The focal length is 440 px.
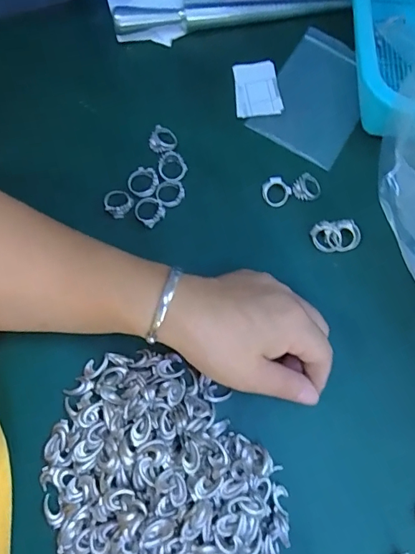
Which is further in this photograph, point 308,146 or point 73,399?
point 308,146

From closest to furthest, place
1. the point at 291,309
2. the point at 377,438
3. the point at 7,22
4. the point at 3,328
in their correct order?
1. the point at 291,309
2. the point at 3,328
3. the point at 377,438
4. the point at 7,22

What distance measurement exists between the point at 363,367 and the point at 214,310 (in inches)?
5.74

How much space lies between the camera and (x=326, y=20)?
40.0 centimetres

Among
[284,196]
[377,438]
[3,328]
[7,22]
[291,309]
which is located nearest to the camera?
[291,309]

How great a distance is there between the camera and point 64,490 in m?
0.278

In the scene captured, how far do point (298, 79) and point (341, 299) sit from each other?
19.4 cm

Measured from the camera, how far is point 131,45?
39.1 centimetres

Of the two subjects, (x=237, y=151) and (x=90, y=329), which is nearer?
(x=90, y=329)

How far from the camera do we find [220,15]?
38.4cm

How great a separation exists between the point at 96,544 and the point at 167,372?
11.0 cm

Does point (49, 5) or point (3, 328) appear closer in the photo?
point (3, 328)

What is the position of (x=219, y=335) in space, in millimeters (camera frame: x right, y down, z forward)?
(7, 34, 257)

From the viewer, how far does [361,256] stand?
349mm

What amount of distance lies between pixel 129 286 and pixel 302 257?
0.522ft

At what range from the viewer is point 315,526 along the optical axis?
298 mm

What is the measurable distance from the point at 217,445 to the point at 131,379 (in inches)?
2.87

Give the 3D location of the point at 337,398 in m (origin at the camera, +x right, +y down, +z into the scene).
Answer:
(0.097, 0.091, 0.328)

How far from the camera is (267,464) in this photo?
0.923 ft

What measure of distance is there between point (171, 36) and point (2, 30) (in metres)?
0.165

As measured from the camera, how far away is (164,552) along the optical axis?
26.3 cm

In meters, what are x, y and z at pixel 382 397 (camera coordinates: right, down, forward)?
(0.129, 0.088, 0.324)

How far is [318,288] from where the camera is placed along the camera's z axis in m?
0.361
